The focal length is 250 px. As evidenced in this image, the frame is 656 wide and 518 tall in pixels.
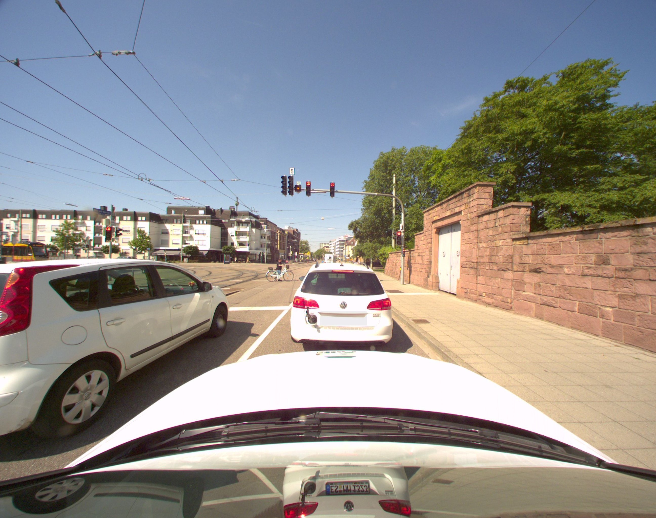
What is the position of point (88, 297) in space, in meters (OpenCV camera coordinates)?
(-2.29, 0.37, 2.30)

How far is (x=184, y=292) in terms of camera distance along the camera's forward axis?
3.78 meters

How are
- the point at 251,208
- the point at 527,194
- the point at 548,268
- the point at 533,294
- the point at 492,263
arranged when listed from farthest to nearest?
the point at 251,208, the point at 527,194, the point at 492,263, the point at 533,294, the point at 548,268

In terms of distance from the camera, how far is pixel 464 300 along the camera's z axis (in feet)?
27.2

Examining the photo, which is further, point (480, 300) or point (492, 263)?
point (480, 300)

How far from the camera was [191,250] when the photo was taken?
196 feet

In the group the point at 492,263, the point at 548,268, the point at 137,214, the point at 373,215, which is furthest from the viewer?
the point at 137,214

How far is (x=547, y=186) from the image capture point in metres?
12.2

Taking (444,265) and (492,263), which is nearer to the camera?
(492,263)

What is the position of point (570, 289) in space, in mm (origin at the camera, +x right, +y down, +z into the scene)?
(4675, 626, 4826)

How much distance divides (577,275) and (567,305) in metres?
0.65

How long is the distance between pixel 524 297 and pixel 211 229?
71.0 meters

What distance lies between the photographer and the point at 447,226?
418 inches

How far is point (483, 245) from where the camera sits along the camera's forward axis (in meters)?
7.57

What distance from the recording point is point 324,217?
42.1 m

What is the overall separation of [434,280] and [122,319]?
36.7ft

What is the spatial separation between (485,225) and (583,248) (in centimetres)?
304

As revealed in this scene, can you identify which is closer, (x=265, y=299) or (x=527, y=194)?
(x=265, y=299)

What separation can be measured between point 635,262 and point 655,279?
1.10 ft

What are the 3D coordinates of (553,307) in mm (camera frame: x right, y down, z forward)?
(4710, 1061, 5241)

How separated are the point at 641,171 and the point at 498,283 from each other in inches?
495

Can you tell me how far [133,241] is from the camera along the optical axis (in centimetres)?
5277

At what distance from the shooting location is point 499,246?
22.4 feet
